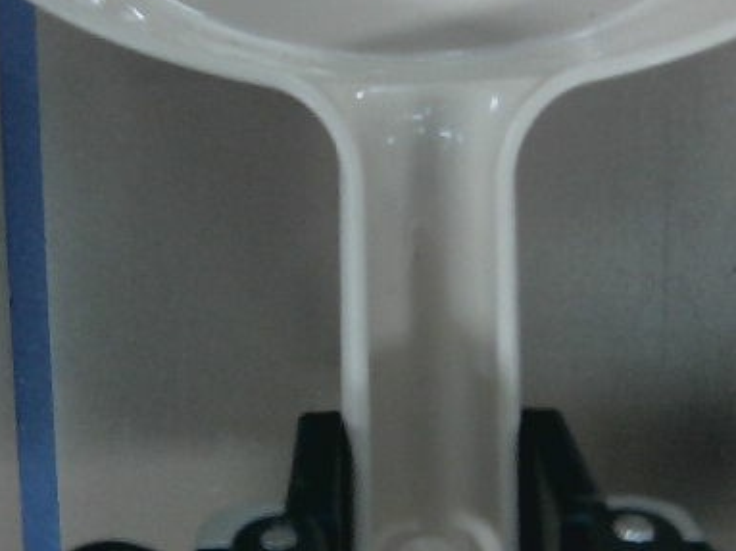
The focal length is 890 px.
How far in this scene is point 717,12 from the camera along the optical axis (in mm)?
164

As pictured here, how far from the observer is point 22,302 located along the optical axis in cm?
22.3

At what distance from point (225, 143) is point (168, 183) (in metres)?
0.018

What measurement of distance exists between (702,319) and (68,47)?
172mm

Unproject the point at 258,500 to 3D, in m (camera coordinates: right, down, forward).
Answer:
(-0.027, 0.056, 0.223)

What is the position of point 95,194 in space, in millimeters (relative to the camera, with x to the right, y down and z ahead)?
(-69, -20, 223)

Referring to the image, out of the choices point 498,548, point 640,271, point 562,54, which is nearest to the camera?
point 498,548

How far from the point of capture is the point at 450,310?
6.06 inches

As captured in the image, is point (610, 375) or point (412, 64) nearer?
point (412, 64)

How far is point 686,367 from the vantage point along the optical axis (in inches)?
8.68

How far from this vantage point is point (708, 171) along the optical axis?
0.721 feet

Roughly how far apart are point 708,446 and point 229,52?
149 mm

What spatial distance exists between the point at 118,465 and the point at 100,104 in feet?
0.298

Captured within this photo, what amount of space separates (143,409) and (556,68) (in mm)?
131

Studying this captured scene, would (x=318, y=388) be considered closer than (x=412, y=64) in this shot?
No

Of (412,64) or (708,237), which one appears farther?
(708,237)

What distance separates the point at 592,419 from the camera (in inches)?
8.66

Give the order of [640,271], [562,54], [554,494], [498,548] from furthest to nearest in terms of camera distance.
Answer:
[640,271] > [562,54] > [498,548] > [554,494]

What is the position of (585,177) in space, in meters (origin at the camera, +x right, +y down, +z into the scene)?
(0.053, -0.024, 0.219)

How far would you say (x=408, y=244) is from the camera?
155mm

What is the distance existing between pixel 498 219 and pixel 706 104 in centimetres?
9.5

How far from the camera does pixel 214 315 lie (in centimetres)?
22.2

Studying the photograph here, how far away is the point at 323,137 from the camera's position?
222 mm
